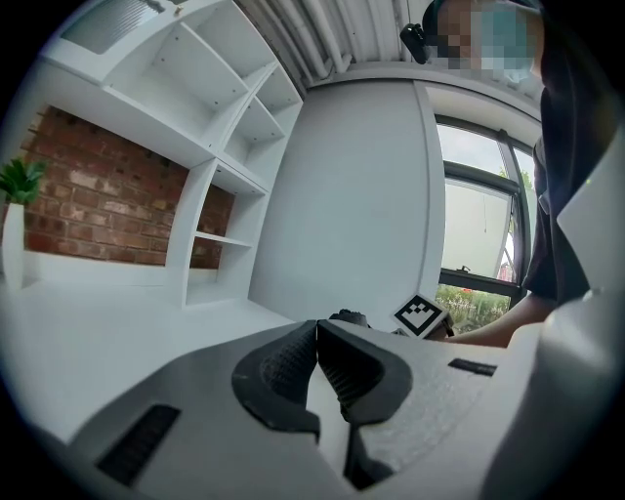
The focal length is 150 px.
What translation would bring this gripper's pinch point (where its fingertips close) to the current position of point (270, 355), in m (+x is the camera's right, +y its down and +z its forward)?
(-0.028, -0.004, -0.052)

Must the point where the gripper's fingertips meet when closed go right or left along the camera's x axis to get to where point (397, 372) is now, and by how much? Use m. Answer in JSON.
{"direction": "right", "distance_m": 0.024}

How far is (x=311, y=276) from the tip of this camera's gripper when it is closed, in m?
0.77

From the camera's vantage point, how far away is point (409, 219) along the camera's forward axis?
0.72 metres

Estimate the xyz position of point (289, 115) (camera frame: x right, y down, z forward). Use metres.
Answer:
(-0.149, -0.785, 0.687)

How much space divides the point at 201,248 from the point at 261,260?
1.373ft

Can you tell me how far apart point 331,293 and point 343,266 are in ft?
0.56

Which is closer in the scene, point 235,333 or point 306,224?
point 235,333

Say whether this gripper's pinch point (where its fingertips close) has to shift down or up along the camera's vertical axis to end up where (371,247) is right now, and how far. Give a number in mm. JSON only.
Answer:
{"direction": "up", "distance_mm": 63}

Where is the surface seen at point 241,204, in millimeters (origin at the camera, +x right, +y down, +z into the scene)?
(-371, -228, 690)

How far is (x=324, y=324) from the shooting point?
97mm

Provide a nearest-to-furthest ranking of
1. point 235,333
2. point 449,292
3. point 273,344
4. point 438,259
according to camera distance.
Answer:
point 273,344, point 235,333, point 438,259, point 449,292

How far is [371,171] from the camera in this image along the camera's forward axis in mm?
819

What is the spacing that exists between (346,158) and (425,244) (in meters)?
0.72

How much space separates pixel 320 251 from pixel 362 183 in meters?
0.49

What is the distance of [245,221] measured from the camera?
2.178 ft

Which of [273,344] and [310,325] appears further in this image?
[310,325]

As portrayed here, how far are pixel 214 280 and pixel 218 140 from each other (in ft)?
2.16

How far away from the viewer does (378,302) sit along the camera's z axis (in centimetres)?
72.4

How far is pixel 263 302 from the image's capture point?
976mm

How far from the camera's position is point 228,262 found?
0.68 metres

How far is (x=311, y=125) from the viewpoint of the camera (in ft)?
3.43

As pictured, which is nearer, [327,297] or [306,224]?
[327,297]

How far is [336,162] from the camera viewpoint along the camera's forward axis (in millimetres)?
909

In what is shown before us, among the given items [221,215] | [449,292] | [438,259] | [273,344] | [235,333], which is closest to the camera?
[273,344]

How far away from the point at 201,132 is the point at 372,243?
3.307ft

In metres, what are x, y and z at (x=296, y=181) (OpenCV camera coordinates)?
(-0.133, -0.492, 1.004)
